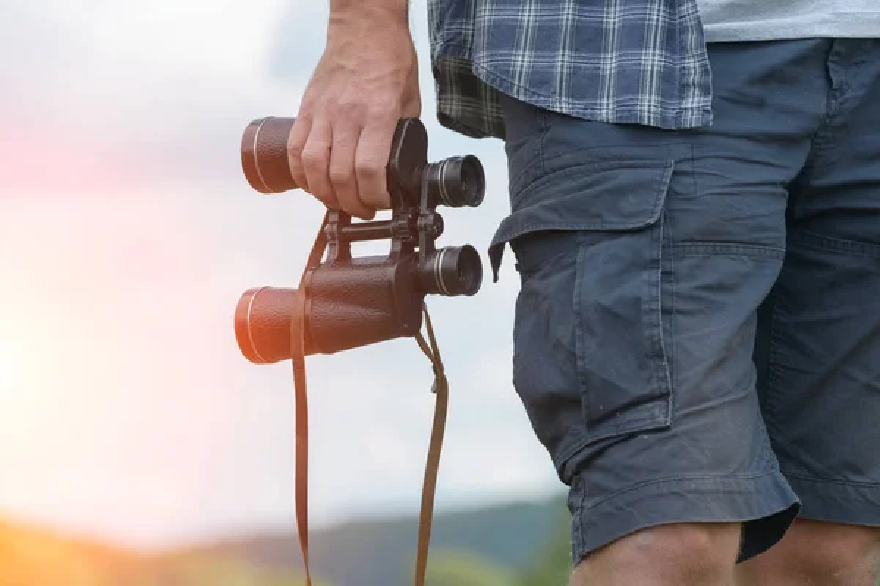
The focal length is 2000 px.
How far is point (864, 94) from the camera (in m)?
1.457
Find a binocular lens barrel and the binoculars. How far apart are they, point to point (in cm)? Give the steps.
Binocular lens barrel: pixel (267, 154), depth ≈ 161.3 cm
Binoculars: pixel (364, 279), depth ≈ 156.8 cm
Offset across the image ≈ 12.9 cm
Depth offset = 161.3 - 156.8 = 4.5 cm
Total distance = √(offset across the image² + depth offset²) = √(12.9² + 4.5²) = 13.7 cm
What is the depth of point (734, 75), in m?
1.431
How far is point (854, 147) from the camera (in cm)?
147.7
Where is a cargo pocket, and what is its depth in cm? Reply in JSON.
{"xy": [610, 286], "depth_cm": 136.9}
